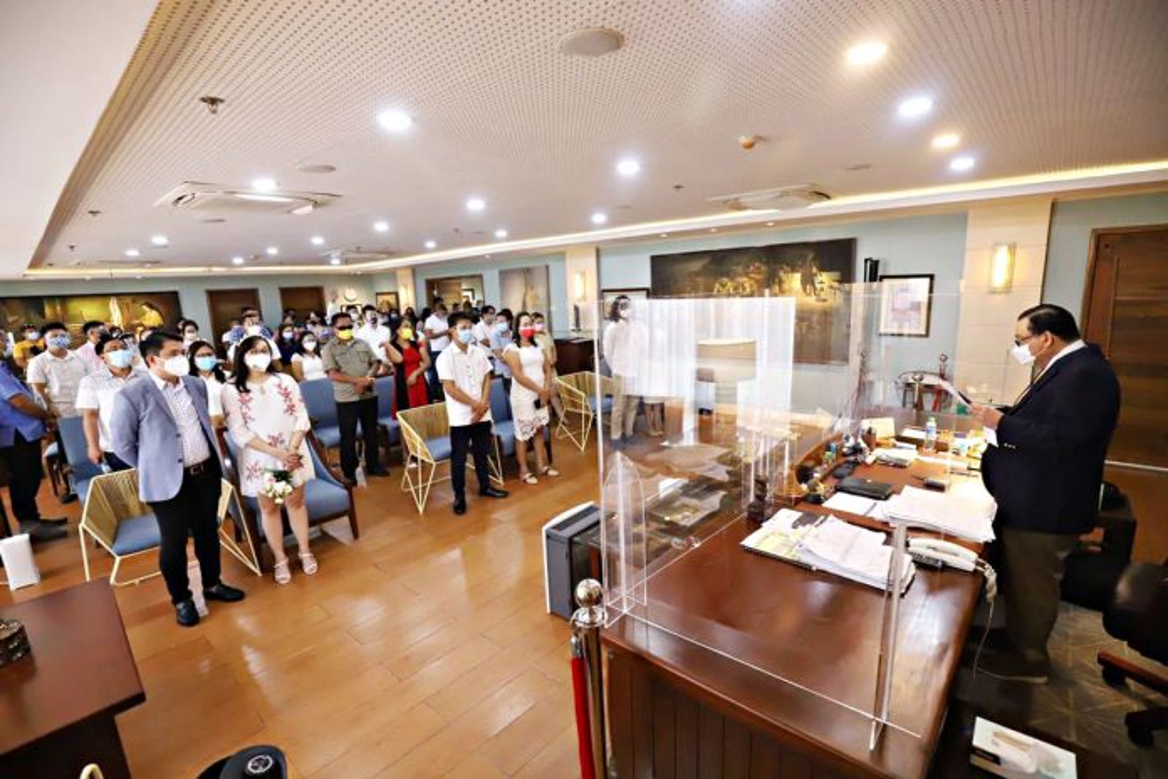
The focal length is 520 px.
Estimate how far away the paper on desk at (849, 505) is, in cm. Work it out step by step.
Opposite edges: (827, 499), (872, 508)
Actual size ≈ 19.4 cm
Size in the image = √((872 − 827)² + (508 − 499)²) = 46 px
Distance from the camera = focal length × actual size ÷ size in the image = 520 × 19.4 ÷ 46 = 219.3 cm
